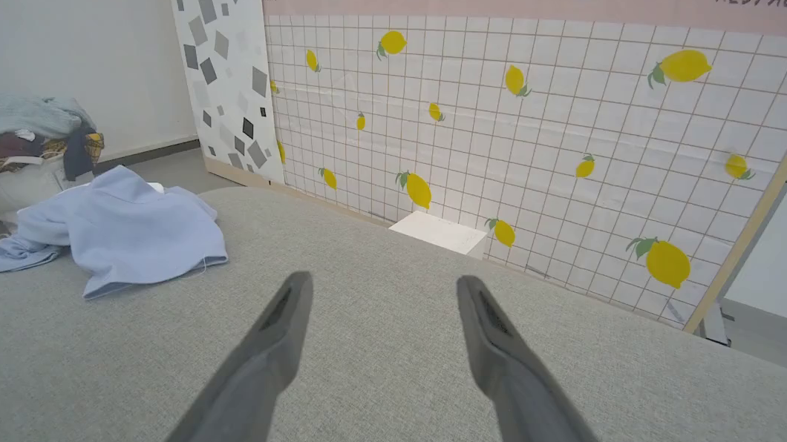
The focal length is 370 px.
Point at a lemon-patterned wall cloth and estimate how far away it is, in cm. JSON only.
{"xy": [587, 137], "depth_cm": 72.6}
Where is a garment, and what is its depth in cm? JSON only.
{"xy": [142, 233], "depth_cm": 39.1}
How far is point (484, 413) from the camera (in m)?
0.254
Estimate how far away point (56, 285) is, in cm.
38.3
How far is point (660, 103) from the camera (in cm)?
63.5
